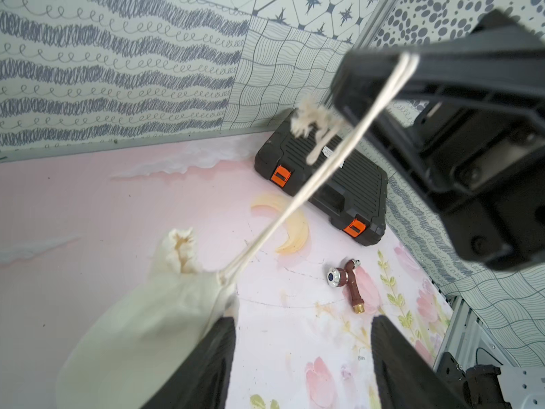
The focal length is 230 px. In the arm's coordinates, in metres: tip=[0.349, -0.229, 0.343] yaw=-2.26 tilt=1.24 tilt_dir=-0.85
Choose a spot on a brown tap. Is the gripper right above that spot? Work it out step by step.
Brown tap: at (340, 276)
Going straight down, the gripper lands at: (203, 394)
Gap right in the picture ≈ 0.223 m
Gap up in the picture ≈ 0.189 m
Picture right, in the arm's axes = (cos(yaw), sin(yaw)) = (cos(-2.26), sin(-2.26)) = (-0.636, -0.772)
Picture up, in the arm's axes = (-sin(yaw), cos(yaw)) = (0.772, -0.636)
Move = gap right * picture right + gap up * picture up = 0.223 * (-0.636, -0.772) + 0.189 * (0.772, -0.636) = (0.004, -0.292) m
New position = tip + move = (0.349, -0.229) + (0.004, -0.292) = (0.353, -0.521) m
Distance to move = sqrt(0.004^2 + (-0.292)^2) = 0.292 m
Lined up (within 0.02 m)? 0.292 >= 0.02, so no
